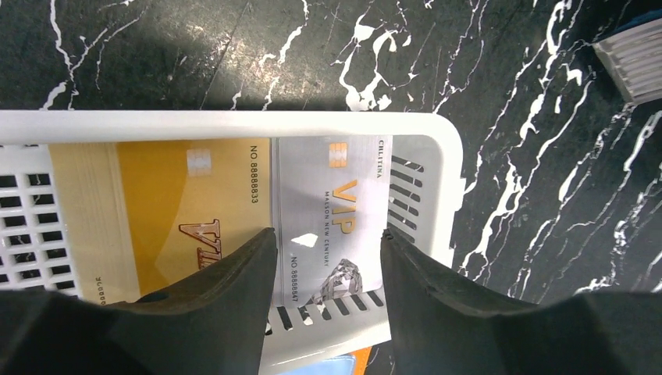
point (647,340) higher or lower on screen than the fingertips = lower
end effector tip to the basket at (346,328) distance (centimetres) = 4.6
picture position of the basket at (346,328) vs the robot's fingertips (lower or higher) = lower
